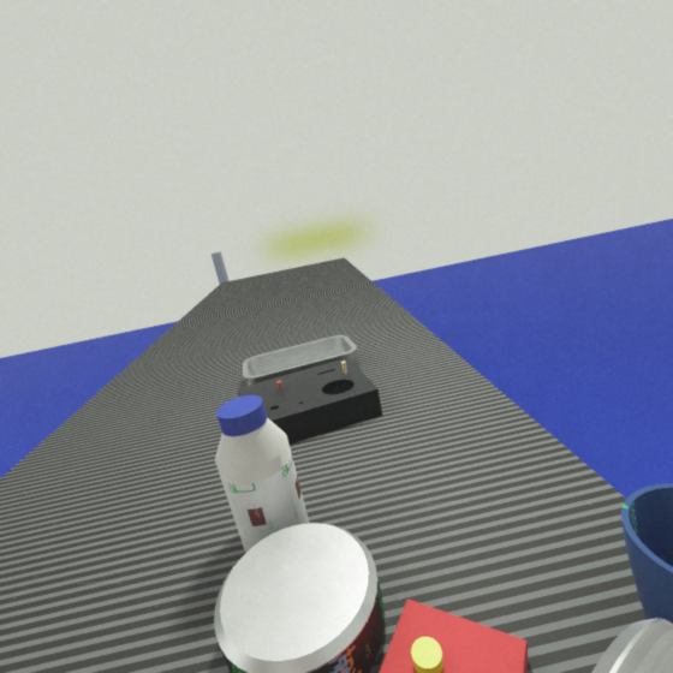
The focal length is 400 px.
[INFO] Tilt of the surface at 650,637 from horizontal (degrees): 19 degrees
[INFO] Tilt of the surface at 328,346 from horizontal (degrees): 89 degrees
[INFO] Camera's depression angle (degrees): 17 degrees
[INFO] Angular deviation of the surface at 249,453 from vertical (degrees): 29 degrees
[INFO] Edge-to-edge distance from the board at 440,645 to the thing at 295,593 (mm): 6 millimetres
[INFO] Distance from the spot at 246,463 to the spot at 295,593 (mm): 76 millimetres
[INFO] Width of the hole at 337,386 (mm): 36 millimetres
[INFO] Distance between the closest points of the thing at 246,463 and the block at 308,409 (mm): 86 millimetres
